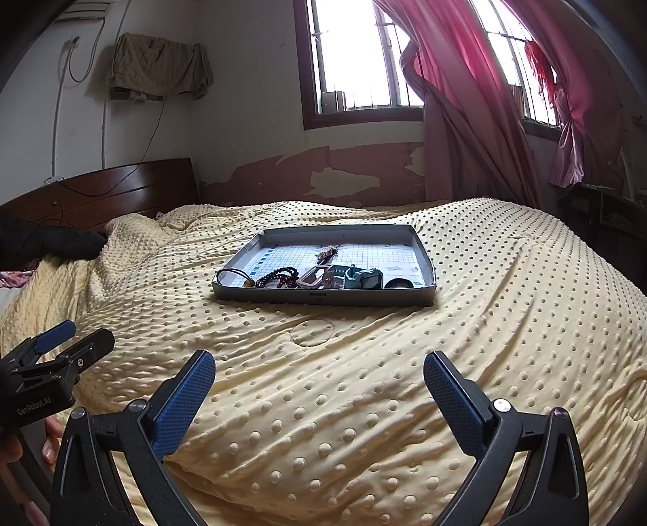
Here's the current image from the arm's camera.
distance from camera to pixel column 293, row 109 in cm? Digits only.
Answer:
113.9
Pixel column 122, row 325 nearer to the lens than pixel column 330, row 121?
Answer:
yes
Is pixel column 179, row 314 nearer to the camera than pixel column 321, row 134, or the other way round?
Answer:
pixel column 179, row 314
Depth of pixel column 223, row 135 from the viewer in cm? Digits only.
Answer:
132.8
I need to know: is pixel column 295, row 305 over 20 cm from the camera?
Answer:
yes
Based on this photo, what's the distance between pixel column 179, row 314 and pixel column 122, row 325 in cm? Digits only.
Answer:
11.1
